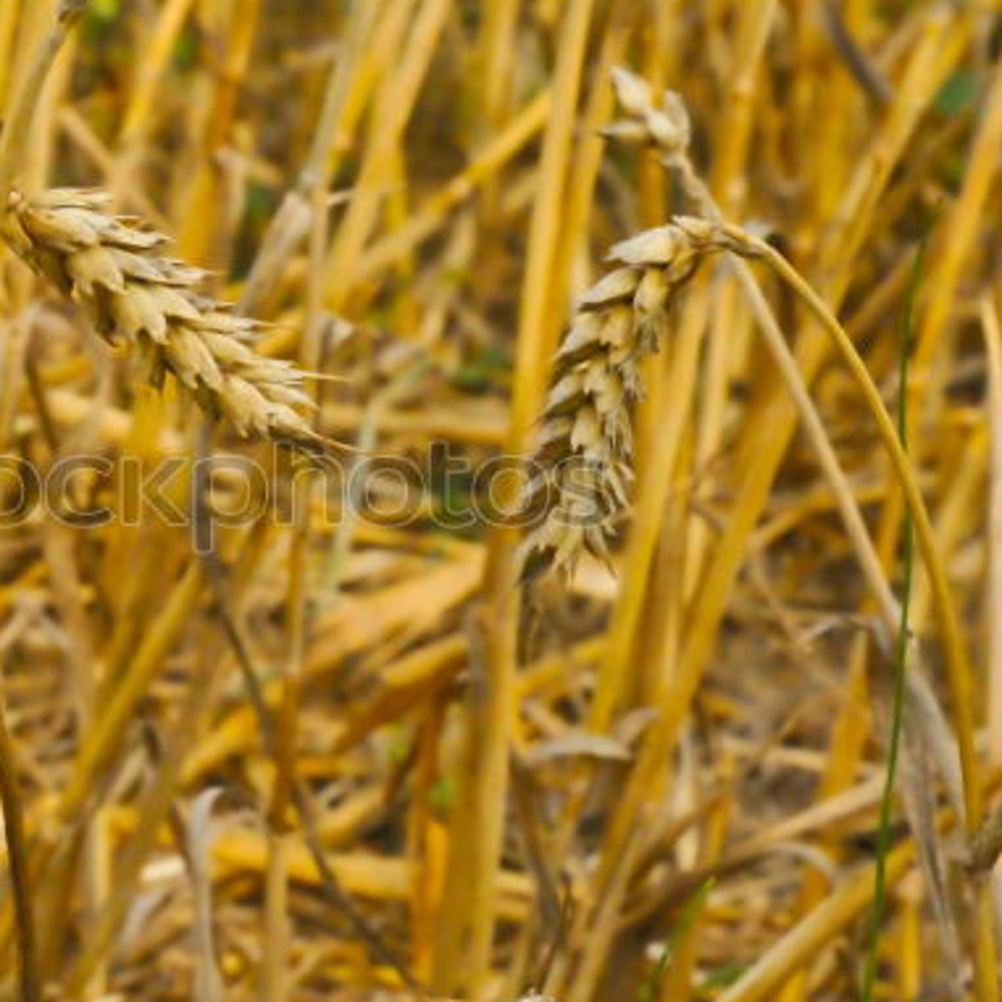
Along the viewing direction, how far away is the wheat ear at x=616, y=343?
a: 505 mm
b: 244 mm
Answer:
a
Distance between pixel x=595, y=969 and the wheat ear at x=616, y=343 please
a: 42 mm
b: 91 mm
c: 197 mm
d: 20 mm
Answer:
c
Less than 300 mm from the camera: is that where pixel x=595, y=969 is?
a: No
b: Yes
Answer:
a
